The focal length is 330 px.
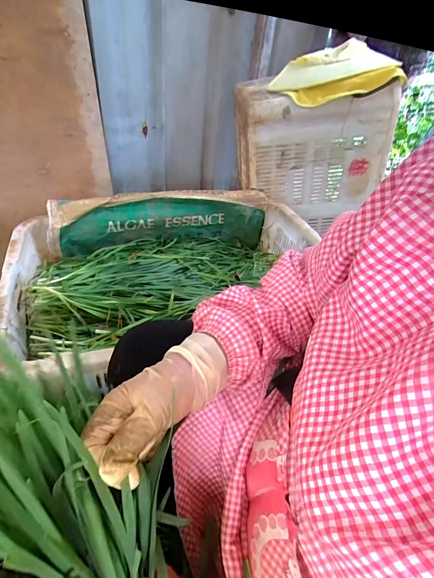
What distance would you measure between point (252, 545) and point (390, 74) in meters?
0.908

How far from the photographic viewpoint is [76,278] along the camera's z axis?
2.021 ft

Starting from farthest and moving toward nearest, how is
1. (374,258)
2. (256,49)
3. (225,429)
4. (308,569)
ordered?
(256,49) > (225,429) > (308,569) > (374,258)

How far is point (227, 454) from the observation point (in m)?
0.354

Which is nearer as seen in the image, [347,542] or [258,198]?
[347,542]

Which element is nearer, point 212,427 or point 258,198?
point 212,427

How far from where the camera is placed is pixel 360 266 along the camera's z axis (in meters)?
0.206

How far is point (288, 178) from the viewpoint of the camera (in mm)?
891

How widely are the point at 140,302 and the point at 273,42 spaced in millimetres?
905

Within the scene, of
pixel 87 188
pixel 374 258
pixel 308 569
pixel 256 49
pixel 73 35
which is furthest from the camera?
pixel 87 188

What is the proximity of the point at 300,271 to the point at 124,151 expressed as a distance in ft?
3.341

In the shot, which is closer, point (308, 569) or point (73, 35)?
point (308, 569)

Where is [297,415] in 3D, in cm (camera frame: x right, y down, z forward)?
(5.6, 8.7, 22.6)

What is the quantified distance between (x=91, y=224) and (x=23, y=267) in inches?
7.13

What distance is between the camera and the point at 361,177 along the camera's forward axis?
0.885 meters

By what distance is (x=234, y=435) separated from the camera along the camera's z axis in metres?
0.353

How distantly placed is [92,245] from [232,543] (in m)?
0.696

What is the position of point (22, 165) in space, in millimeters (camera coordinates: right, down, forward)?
(-579, -367, 979)

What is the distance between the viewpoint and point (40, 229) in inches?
29.44

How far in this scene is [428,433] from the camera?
161 millimetres

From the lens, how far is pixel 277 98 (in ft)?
2.636

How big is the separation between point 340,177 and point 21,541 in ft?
3.095

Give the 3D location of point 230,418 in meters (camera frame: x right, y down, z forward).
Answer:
(0.014, 0.139, 0.352)
